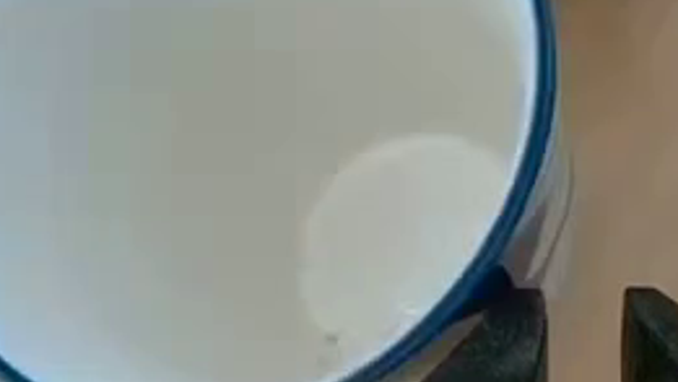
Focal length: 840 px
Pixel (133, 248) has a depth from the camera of 14.0 centimetres.
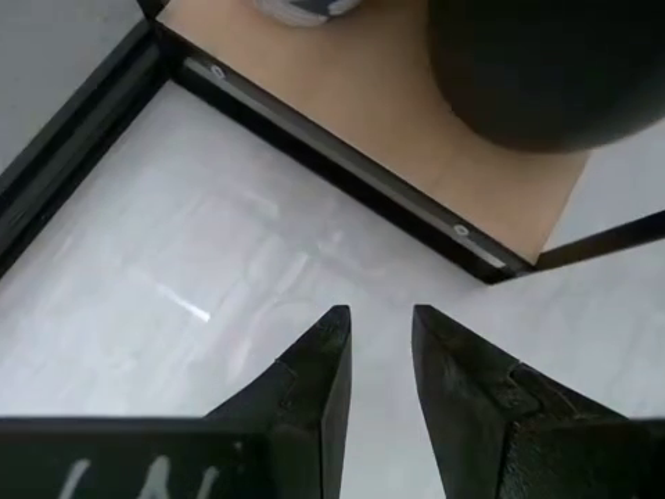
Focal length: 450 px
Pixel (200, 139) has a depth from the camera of 23.1 centimetres.
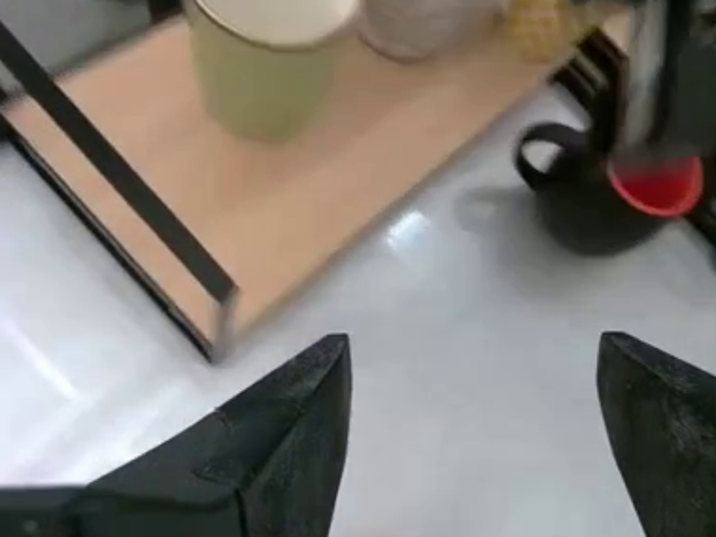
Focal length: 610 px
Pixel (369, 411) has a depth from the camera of 43.5 centimetres.
